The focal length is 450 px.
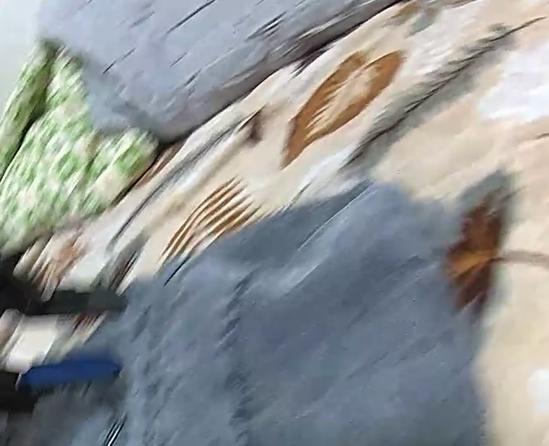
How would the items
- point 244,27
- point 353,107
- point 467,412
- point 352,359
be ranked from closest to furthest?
point 467,412, point 352,359, point 353,107, point 244,27

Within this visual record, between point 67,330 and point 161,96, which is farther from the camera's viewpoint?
point 161,96

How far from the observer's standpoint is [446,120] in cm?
31.1

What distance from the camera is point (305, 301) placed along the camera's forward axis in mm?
196

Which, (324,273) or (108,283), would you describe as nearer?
(324,273)

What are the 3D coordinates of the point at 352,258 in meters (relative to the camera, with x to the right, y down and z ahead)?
(0.035, 0.015, 0.199)

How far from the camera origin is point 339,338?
174mm

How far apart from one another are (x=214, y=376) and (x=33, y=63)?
2.439ft

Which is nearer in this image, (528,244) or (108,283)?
(528,244)

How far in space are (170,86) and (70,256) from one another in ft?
0.917

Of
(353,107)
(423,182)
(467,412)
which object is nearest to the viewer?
(467,412)

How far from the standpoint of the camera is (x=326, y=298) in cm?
19.1

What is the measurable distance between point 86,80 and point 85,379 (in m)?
0.553

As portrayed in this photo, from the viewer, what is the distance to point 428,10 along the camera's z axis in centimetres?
47.7

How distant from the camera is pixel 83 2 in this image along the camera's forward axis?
573mm

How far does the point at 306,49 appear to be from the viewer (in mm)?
570

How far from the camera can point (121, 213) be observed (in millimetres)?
595

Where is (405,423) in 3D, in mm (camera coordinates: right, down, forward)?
(46, 66, 137)

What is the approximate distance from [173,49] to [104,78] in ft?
0.362

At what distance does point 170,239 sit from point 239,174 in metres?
0.094

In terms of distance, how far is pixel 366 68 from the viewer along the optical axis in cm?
44.9

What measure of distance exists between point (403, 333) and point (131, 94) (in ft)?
1.788

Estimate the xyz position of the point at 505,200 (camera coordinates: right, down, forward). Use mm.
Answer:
(127, -19, 225)
